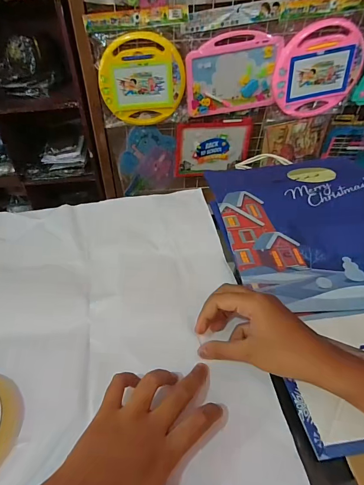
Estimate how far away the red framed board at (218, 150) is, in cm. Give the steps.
Opposite edges: (175, 150), (249, 143)
Actual size ≈ 29.1 cm
Apparent size = √((249 − 175)² + (150 − 143)²) = 74 px
Focal length ≈ 310 px
Distance = focal length × actual size ÷ apparent size = 310 × 29.1 ÷ 74 = 121.9 cm
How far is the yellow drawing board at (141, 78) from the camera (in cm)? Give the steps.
Opposite edges: (141, 30), (141, 126)
Actual size ≈ 31.5 cm
Apparent size = 126 − 30 = 96 px
Distance = focal length × actual size ÷ apparent size = 310 × 31.5 ÷ 96 = 101.7 cm
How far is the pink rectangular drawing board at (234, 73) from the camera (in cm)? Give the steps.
Opposite edges: (184, 61), (276, 60)
Actual size ≈ 29.8 cm
Apparent size = √((276 − 184)² + (61 − 60)²) = 92 px
Distance = focal length × actual size ÷ apparent size = 310 × 29.8 ÷ 92 = 100.4 cm
